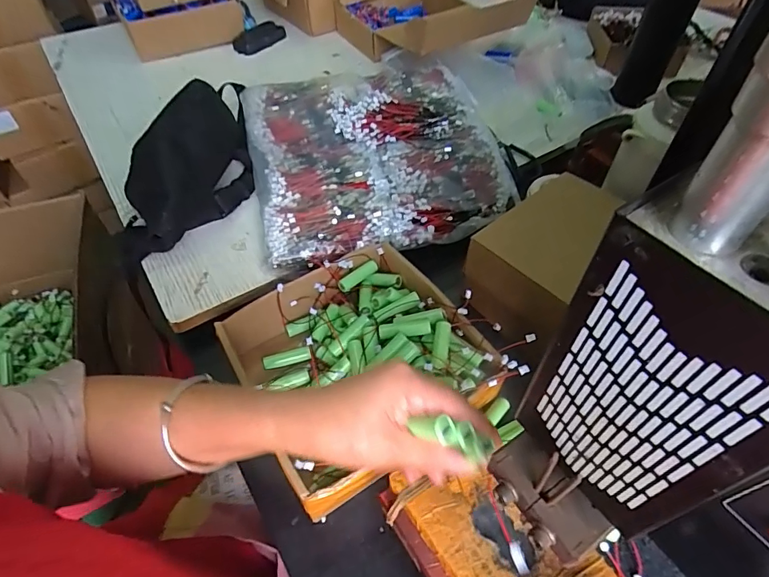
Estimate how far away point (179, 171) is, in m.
0.514
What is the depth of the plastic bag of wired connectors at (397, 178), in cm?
60.6
